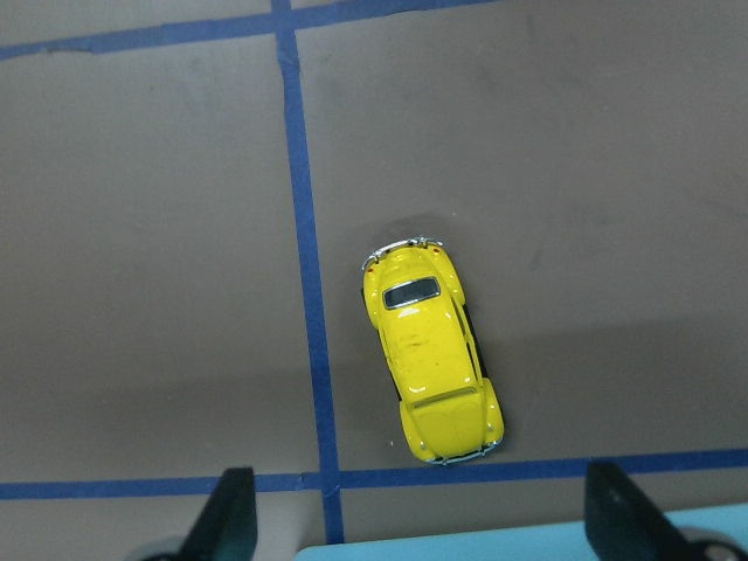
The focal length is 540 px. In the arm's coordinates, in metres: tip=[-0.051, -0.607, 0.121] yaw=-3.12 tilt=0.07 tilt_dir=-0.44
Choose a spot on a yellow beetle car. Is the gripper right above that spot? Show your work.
Yellow beetle car: pixel (414, 297)
Where the gripper would land: (416, 396)
Gap right in the picture ≈ 0.000 m
Gap up in the picture ≈ 0.046 m
Picture right, in the arm's axes = (cos(yaw), sin(yaw)) = (cos(-3.12), sin(-3.12)) = (-1.000, -0.022)
Picture up, in the arm's axes = (-sin(yaw), cos(yaw)) = (0.022, -1.000)
Move = gap right × picture right + gap up × picture up = 0.000 × (-1.000, -0.022) + 0.046 × (0.022, -1.000) = (0.001, -0.046) m
New position = tip + move = (-0.051, -0.607) + (0.001, -0.046) = (-0.050, -0.653) m
Distance to move = √(0.001² + (-0.046)²) = 0.046 m
Lined up (within 0.02 m)? 0.046 ≥ 0.02, so no
